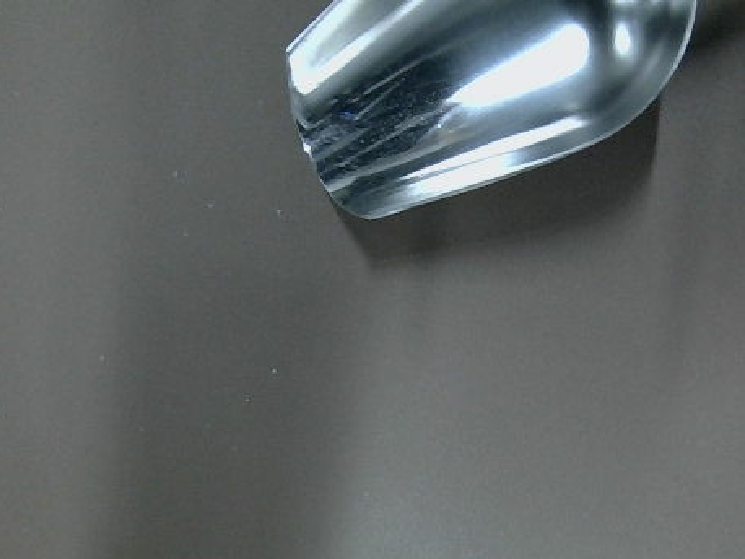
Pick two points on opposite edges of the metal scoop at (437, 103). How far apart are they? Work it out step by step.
Real span ~ 13.0 cm
Edge pixels: (291, 103), (649, 103)
Span in the image = 649 - 291 = 358 px
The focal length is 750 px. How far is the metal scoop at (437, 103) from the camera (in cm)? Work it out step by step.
Depth = focal length * real span / span in the image = 750 * 13.0 / 358 = 27.2 cm
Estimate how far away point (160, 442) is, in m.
0.307
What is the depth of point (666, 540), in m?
0.297
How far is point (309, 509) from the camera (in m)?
0.305
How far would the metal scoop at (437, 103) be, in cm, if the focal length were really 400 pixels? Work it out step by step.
Depth = focal length * real span / span in the image = 400 * 13.0 / 358 = 14.5 cm
